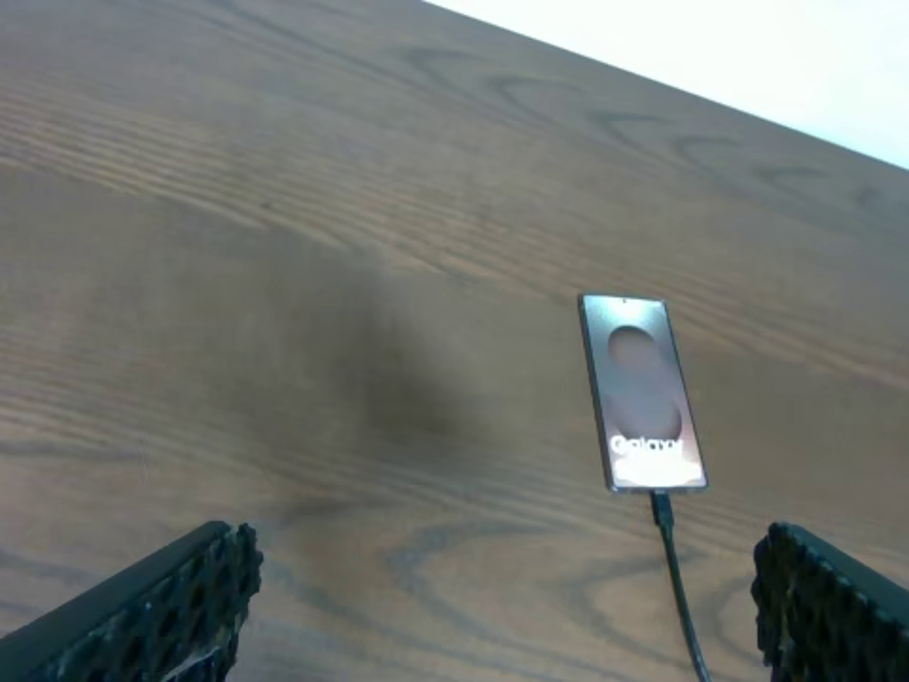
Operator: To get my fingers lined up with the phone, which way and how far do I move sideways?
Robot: Something like 10.1 centimetres to the right.
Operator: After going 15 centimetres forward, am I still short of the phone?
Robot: Yes.
